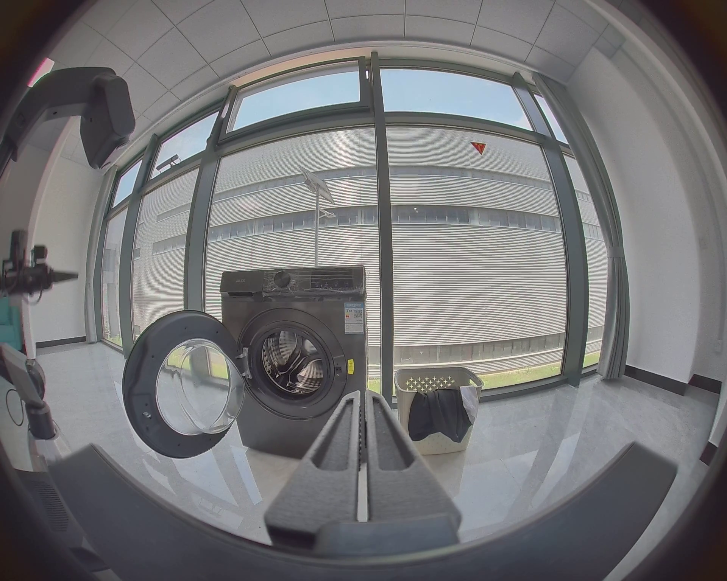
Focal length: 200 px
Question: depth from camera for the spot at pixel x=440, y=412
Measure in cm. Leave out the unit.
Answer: 64.0

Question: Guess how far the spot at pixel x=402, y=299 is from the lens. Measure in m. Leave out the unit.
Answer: 1.196

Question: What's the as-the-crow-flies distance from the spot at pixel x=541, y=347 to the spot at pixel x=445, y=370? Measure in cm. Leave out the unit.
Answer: 90.2

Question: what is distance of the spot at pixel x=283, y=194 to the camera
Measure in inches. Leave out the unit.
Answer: 50.8

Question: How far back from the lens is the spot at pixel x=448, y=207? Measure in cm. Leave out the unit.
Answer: 117.9

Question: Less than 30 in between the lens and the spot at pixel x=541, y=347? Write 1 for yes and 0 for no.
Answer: 0

